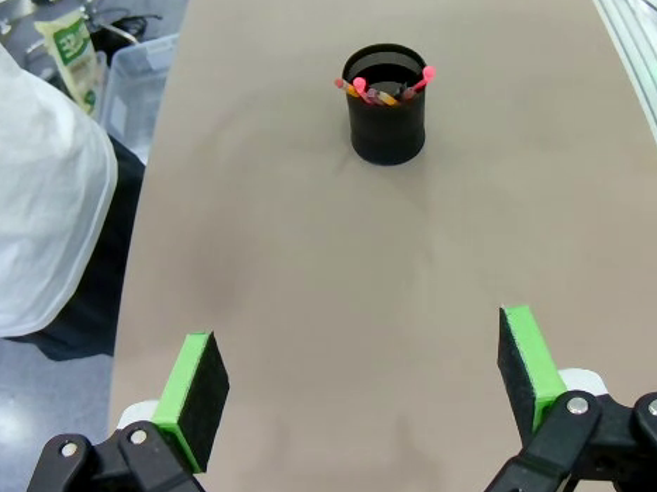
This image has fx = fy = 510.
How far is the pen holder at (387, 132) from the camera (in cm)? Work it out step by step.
True span ~ 12.3 cm
Edges: (382, 45), (388, 165)
Apparent span = sqrt((388 - 382)**2 + (165 - 45)**2) = 120 px
Depth = focal length * true span / apparent span = 510 * 12.3 / 120 = 52.3 cm
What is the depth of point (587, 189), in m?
0.504
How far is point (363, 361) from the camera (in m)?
0.440
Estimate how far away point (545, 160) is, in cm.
52.7
